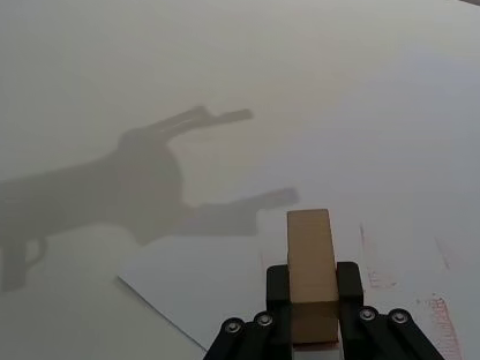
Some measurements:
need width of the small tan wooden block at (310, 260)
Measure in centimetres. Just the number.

1.6

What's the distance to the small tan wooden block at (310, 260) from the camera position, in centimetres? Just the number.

16.8

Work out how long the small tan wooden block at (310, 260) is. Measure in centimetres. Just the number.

4.9

